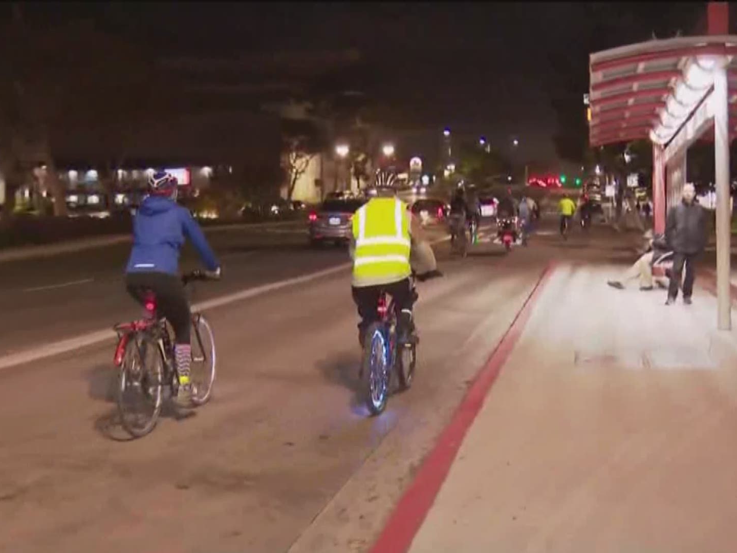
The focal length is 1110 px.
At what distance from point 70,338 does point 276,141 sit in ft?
195

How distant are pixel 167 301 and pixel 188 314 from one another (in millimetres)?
272

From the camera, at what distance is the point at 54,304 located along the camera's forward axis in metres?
17.7

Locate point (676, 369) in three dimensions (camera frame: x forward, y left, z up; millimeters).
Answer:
(10383, -2890, -872)

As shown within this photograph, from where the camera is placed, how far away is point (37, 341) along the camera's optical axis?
1322 cm

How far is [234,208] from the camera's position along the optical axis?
62.6m

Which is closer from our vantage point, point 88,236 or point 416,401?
point 416,401

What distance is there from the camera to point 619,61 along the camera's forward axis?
466 inches

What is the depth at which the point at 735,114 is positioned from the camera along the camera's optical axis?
53.8ft

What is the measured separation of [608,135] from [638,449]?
13.2m

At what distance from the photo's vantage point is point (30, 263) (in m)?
30.1

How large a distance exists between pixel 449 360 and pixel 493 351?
2.11ft

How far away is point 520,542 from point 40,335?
31.1ft

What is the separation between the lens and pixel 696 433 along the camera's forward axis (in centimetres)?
781

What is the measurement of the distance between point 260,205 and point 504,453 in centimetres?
5692

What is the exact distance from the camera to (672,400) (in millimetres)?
8963

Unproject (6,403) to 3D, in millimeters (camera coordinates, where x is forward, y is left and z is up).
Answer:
(9306, 3036, -1062)

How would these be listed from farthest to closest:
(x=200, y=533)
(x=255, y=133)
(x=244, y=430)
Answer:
(x=255, y=133) > (x=244, y=430) > (x=200, y=533)

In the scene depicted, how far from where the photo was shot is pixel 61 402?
9.33 meters

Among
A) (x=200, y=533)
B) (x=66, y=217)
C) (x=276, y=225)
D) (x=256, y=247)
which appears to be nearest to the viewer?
(x=200, y=533)

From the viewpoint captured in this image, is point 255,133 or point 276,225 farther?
point 255,133

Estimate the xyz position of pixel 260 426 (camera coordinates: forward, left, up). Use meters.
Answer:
(8.43, 0.82, -1.14)

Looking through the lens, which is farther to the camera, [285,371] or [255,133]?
[255,133]
